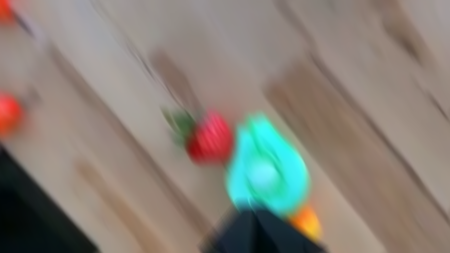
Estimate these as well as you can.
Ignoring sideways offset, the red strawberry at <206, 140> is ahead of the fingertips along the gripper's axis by 7.2 centimeters.
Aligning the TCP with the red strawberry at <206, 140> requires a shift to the left.
